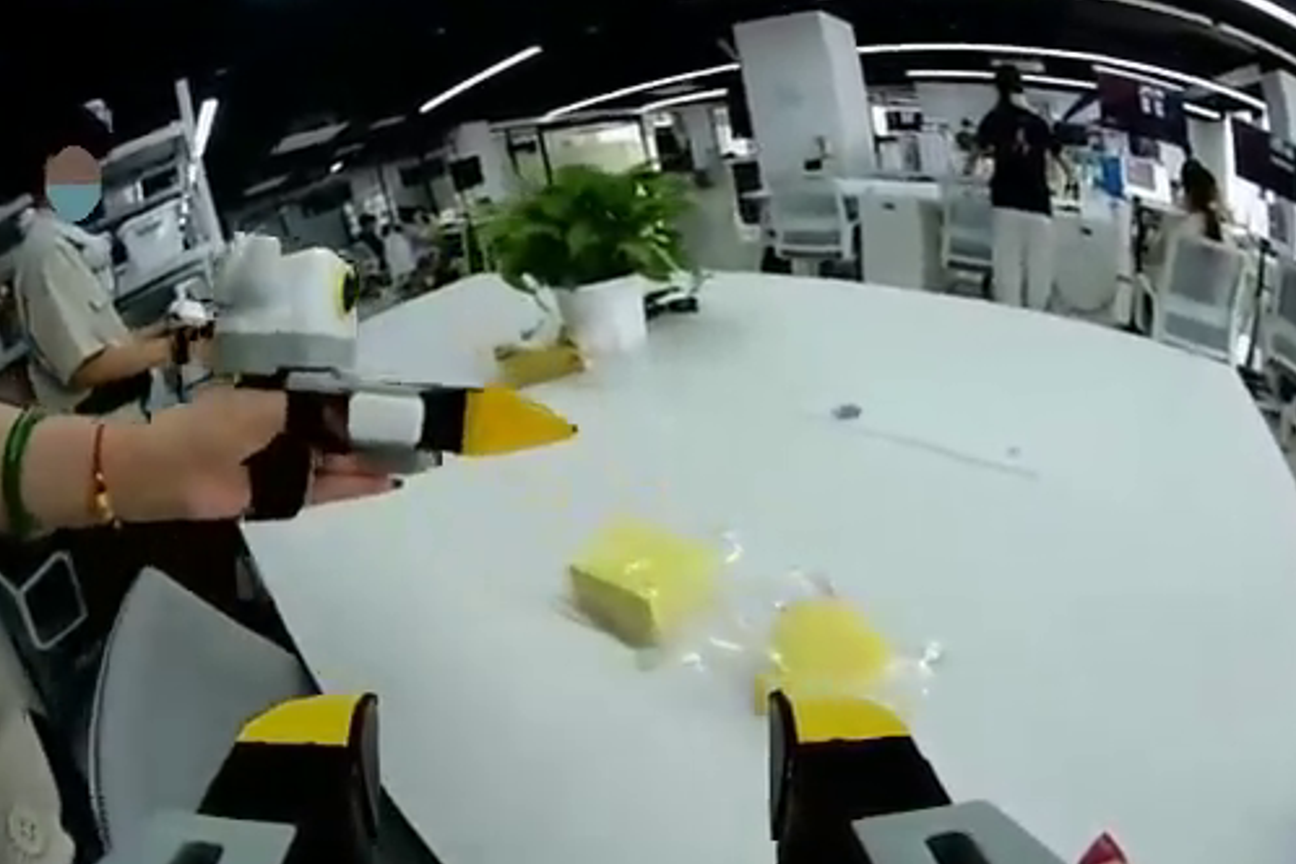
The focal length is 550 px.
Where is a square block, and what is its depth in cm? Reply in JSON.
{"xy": [641, 581], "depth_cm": 38.7}
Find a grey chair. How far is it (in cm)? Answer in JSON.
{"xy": [165, 714], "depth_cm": 24.3}
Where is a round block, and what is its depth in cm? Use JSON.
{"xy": [826, 644], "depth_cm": 30.4}
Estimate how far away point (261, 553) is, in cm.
61.0
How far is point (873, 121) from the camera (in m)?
4.205
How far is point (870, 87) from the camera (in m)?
4.103
